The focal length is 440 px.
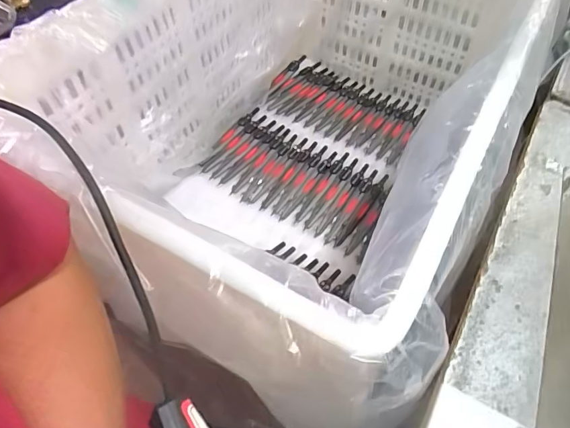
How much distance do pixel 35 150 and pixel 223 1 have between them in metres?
0.33

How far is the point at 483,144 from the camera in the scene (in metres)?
0.28

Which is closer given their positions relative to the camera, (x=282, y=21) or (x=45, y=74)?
(x=45, y=74)

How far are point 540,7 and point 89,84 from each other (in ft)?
1.34

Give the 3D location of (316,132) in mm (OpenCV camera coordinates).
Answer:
(47, -115, 617)

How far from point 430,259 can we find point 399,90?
0.47 m

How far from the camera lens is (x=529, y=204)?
1.207ft

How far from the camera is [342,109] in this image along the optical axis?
0.64 metres

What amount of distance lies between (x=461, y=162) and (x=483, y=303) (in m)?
0.11

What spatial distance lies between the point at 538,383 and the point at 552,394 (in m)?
0.01

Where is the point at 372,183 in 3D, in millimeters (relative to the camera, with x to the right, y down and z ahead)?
(116, -40, 562)

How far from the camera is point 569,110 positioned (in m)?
0.43

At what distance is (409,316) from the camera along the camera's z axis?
8.70 inches

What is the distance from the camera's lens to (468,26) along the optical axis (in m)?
0.52

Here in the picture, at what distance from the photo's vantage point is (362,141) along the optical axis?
610 millimetres

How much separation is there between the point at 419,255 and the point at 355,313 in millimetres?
49

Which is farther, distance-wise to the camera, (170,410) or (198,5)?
(198,5)

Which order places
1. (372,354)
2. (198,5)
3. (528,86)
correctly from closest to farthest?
(372,354), (528,86), (198,5)

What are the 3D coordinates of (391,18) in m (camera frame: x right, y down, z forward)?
(0.145, -0.263, 0.572)

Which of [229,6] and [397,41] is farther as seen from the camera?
[397,41]

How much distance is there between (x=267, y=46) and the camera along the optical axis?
57.9cm

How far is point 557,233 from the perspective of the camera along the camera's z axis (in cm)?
34.9

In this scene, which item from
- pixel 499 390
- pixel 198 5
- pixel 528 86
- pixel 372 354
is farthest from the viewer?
pixel 198 5
